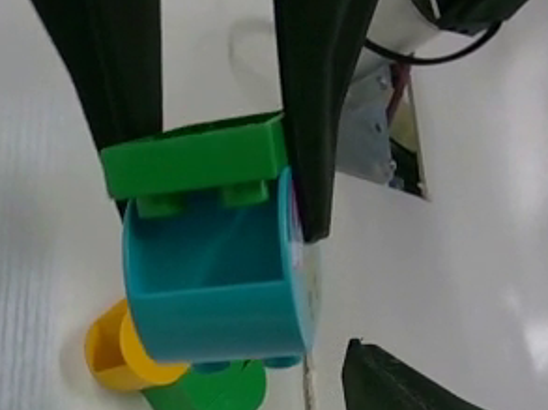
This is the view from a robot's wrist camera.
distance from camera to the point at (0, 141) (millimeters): 327
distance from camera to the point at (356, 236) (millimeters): 473
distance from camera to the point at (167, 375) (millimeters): 313
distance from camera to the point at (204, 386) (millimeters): 324
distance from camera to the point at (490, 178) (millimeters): 611
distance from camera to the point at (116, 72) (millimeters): 141
